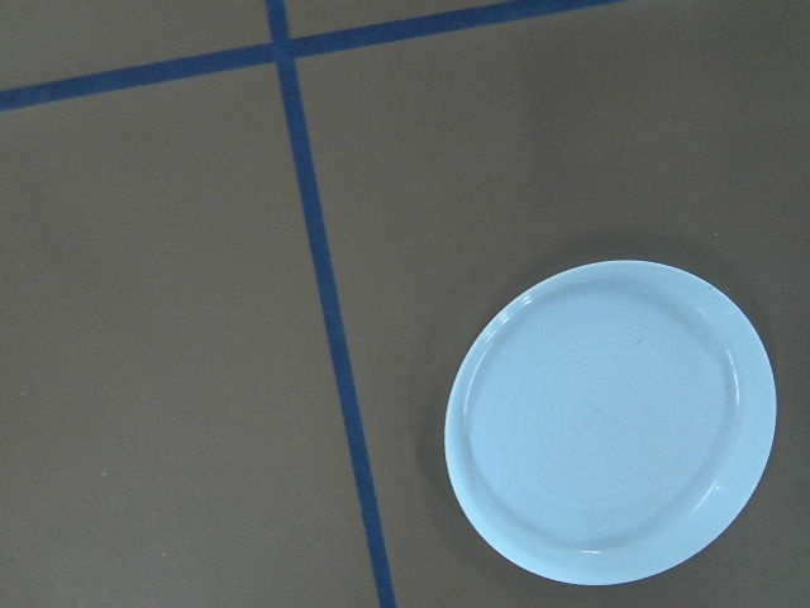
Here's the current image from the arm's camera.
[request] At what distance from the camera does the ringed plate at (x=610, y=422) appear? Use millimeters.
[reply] Approximately 338 mm.
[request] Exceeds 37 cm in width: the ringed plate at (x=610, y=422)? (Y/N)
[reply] N.
